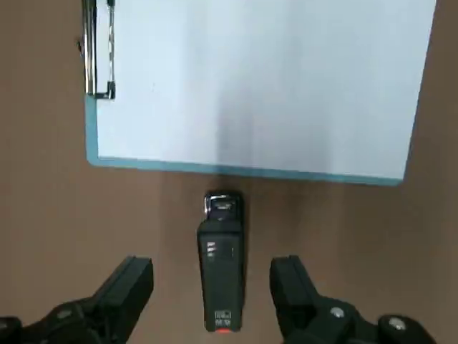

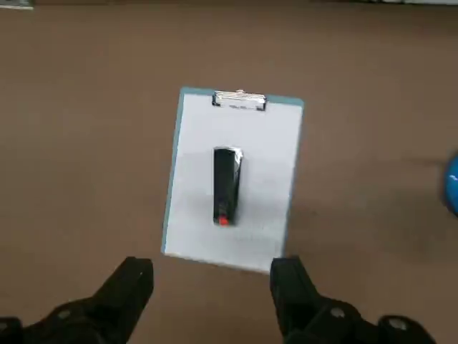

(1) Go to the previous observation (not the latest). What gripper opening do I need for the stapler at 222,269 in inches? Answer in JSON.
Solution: {"result_in": 1.3}
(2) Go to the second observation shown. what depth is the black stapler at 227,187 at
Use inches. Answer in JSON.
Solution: {"result_in": 16.6}
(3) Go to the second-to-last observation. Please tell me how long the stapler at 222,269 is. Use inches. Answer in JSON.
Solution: {"result_in": 4.9}
